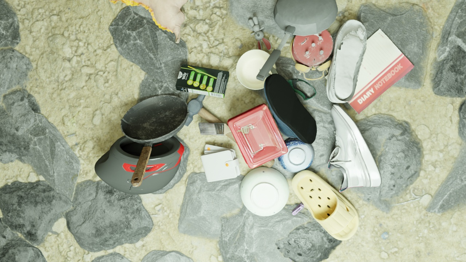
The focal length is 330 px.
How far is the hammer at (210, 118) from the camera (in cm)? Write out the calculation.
Opposite edges: (194, 98), (268, 166)
Actual size across the view ≈ 31.1 cm
Apparent size = √((268 - 194)² + (166 - 98)²) = 100 px
Distance = focal length · actual size / apparent size = 330 · 31.1 / 100 = 102.6 cm
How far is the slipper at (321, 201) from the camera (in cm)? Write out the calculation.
Opposite edges: (296, 173), (354, 233)
Actual size across the view ≈ 24.8 cm
Apparent size = √((354 - 296)² + (233 - 173)²) = 83 px
Distance = focal length · actual size / apparent size = 330 · 24.8 / 83 = 98.6 cm
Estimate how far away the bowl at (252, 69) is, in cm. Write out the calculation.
Opposite edges: (252, 49), (252, 89)
Actual size across the view ≈ 12.0 cm
Apparent size = 89 - 49 = 40 px
Distance = focal length · actual size / apparent size = 330 · 12.0 / 40 = 99.0 cm
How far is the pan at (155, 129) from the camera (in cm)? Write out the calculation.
Opposite edges: (187, 105), (131, 182)
Actual size across the view ≈ 26.6 cm
Apparent size = √((187 - 131)² + (182 - 105)²) = 95 px
Distance = focal length · actual size / apparent size = 330 · 26.6 / 95 = 92.4 cm
